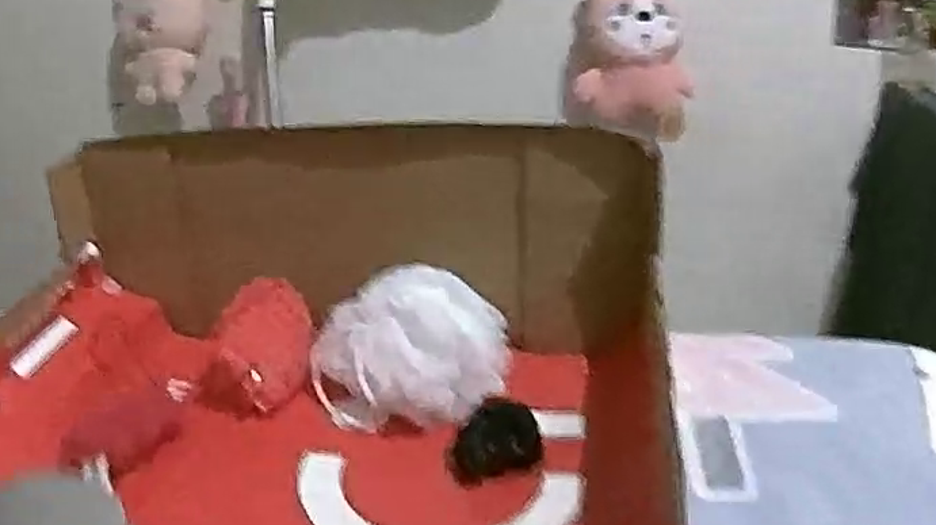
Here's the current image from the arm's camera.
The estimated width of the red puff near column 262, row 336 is 6 cm.
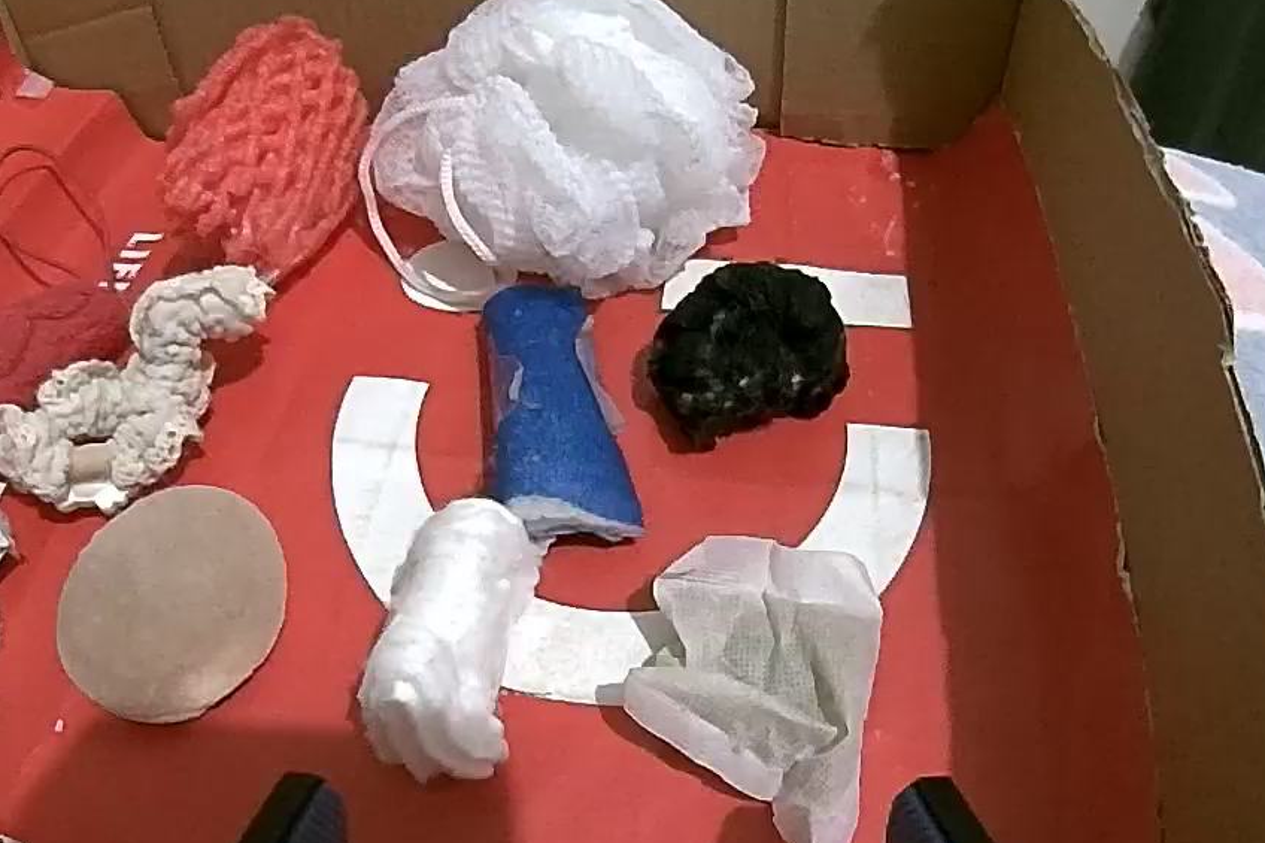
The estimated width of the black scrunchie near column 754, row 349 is 4 cm.
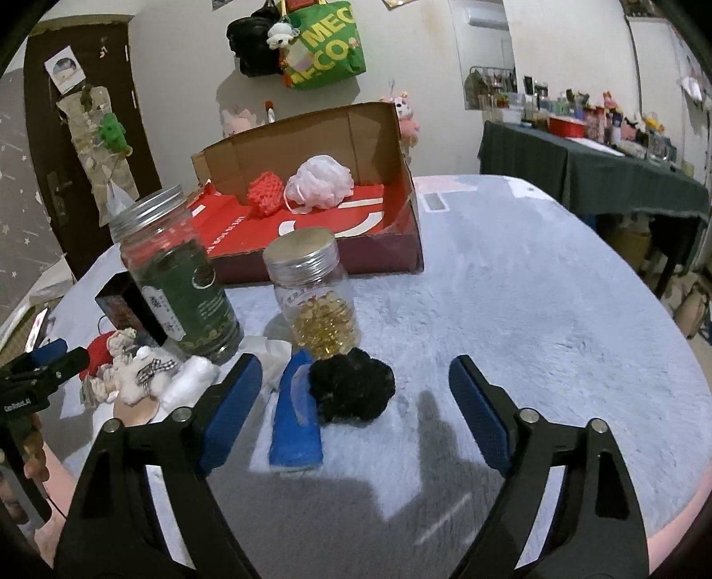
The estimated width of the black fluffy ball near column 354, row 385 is 4 cm.
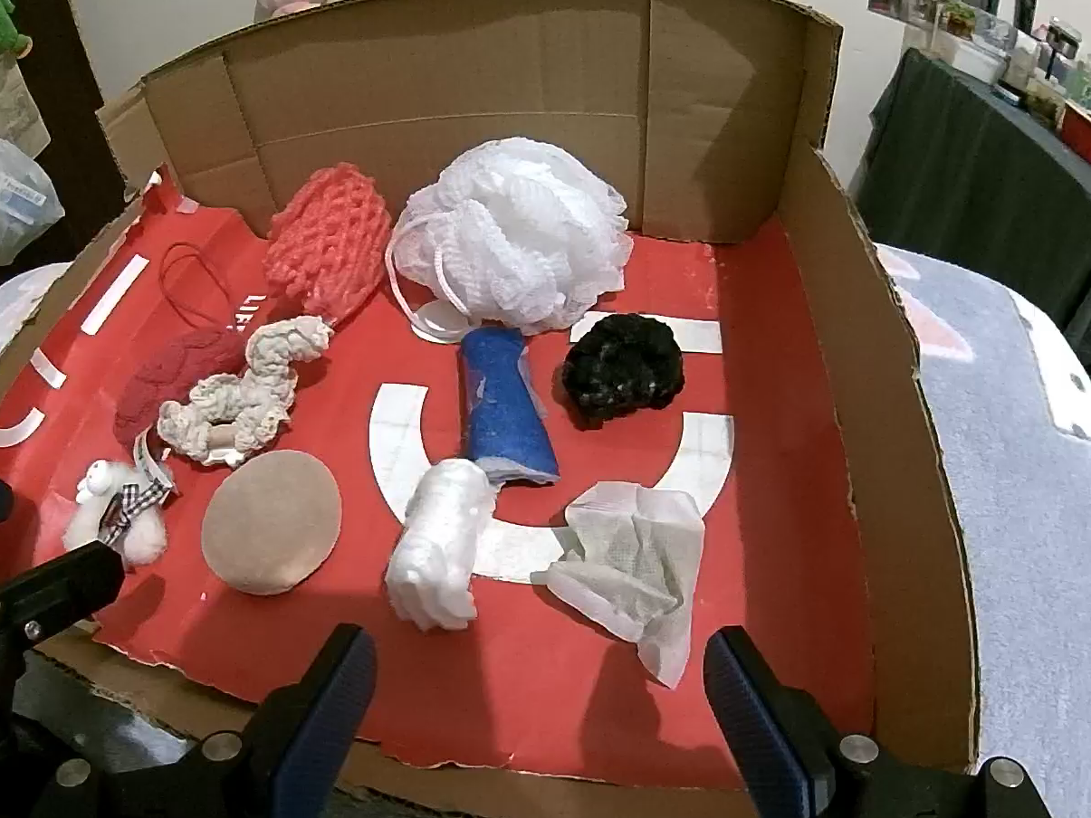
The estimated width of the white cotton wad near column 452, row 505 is 2 cm.
